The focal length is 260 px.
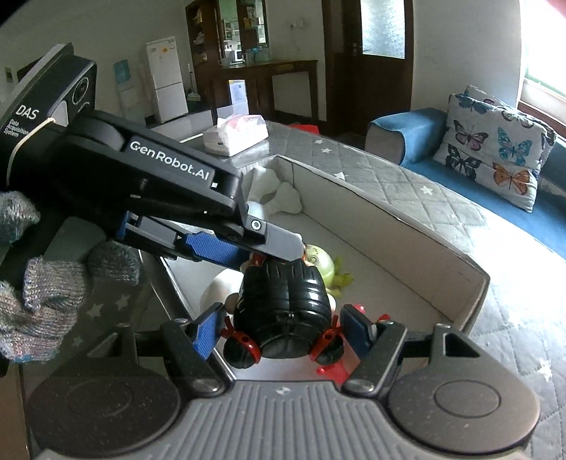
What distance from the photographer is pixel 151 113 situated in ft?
12.722

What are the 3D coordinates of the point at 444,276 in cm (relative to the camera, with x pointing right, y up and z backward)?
(14.0, -2.9, -19.6)

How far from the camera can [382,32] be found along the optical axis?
64.13 inches

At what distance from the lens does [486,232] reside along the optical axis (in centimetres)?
29.2

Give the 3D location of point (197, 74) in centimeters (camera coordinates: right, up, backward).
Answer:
(-154.7, 310.9, -396.0)

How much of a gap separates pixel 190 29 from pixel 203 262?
16.834ft

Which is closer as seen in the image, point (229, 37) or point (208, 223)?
point (208, 223)

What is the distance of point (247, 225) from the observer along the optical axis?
0.127 meters

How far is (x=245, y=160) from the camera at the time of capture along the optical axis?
491 mm

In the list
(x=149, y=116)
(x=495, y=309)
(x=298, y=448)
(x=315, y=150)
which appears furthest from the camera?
(x=149, y=116)

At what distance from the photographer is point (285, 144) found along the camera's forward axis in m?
0.540

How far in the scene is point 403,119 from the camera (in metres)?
1.080

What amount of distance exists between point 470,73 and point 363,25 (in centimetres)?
121.0

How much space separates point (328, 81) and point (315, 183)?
228.7 centimetres

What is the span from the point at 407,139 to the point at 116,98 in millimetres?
4509

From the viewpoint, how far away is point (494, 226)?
0.301 m

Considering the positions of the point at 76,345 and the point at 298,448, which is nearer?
the point at 298,448
